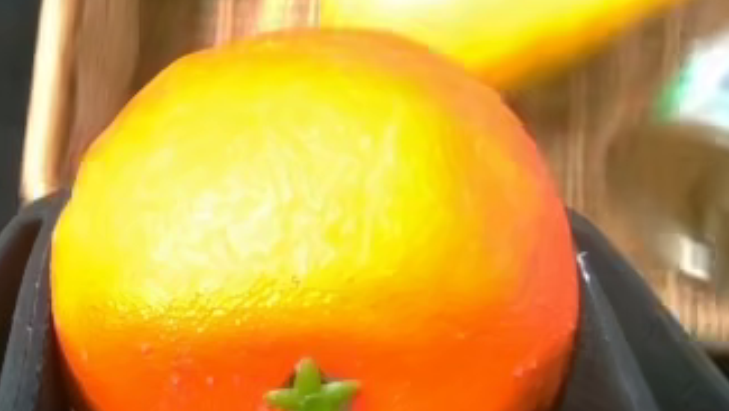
Prompt: need distance point 111,3 to the orange at 312,277
Response: Roughly 0.154 meters in a straight line.

Prompt: Now determine: the orange at 312,277 or point 111,3, which is farther from the camera?
Response: Probably point 111,3.

Prompt: Does point 543,117 appear closer to the camera than point 128,252 in this picture?
Response: no

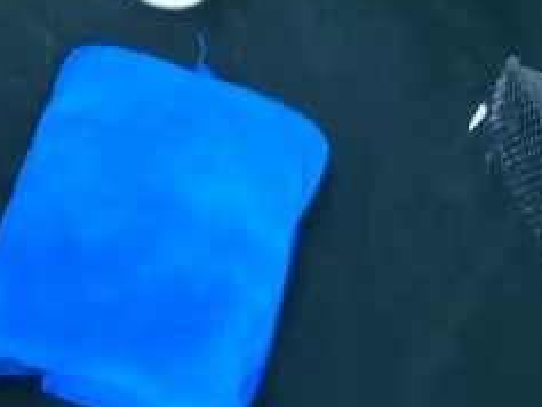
Prompt: need distance point 37,115 to the blue cloth at 154,241
Response: Roughly 0.093 meters in a straight line.

Prompt: Now determine: point 421,394 or point 26,241, which is farther from the camera?
Response: Probably point 421,394.

Prompt: Does point 298,250 appear closer to the camera than the blue cloth at 154,241 in this picture?
Response: no

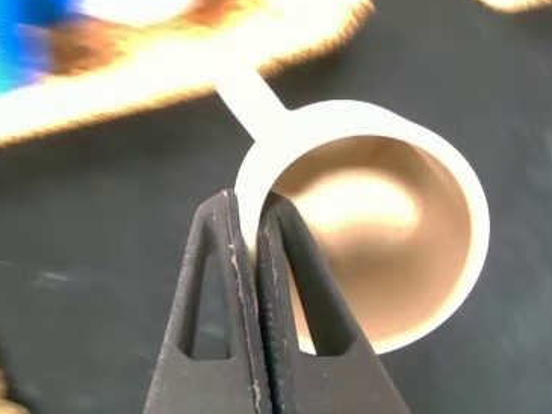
Prompt: need distance the small cream cup at 392,257 to point 427,40
Response: Roughly 0.159 meters in a straight line.

Prompt: Now determine: point 50,361 or point 409,268, which is farther from the camera?
Response: Probably point 50,361.

Prompt: Does the small cream cup at 392,257 appear closer to the camera than point 427,40 in this picture?
Response: yes

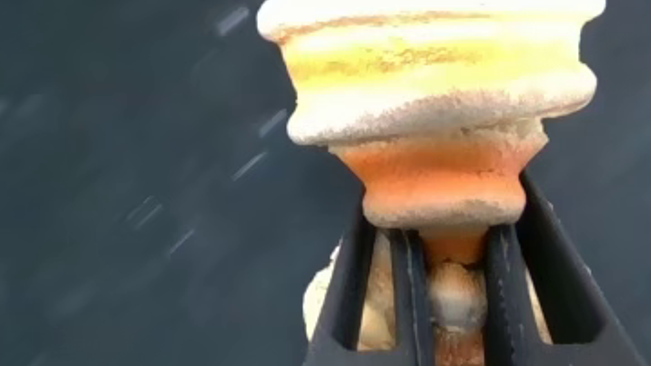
Prompt: need distance point 321,95 to point 111,129
Response: Roughly 0.129 meters in a straight line.

Prompt: Now determine: point 633,240 or point 452,298, which is farther from the camera?
Response: Probably point 633,240.

Prompt: Does point 111,129 appear closer to the camera than point 321,95 in this picture?
Response: no

